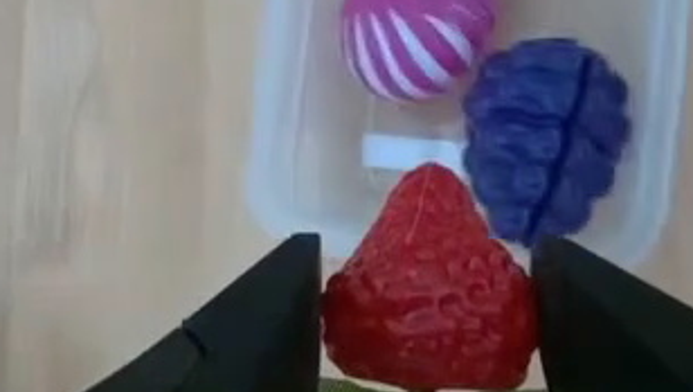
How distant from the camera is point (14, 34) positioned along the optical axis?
1.056 feet

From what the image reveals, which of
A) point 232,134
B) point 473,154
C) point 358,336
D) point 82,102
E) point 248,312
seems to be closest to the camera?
point 248,312

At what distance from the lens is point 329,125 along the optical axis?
0.269 meters

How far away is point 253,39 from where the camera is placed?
283 mm

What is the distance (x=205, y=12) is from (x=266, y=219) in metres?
0.088

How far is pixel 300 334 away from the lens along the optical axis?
0.084 m

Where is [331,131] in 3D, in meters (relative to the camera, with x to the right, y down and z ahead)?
(-0.005, -0.024, 0.269)

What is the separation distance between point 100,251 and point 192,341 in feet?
0.787

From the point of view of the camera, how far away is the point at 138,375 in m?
0.067

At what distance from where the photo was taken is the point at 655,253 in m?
0.230

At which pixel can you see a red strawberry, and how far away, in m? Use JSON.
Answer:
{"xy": [428, 282], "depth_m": 0.098}

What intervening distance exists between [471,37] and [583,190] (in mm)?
56

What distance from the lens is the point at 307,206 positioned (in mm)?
270

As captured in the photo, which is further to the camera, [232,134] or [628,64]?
[232,134]

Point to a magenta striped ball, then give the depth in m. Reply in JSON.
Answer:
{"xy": [417, 19], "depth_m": 0.214}

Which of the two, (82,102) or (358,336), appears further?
(82,102)

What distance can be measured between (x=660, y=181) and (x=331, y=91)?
11.8cm

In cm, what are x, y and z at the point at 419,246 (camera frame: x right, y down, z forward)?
(1.0, 0.7, 10.2)

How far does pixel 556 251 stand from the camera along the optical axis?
9.9 centimetres
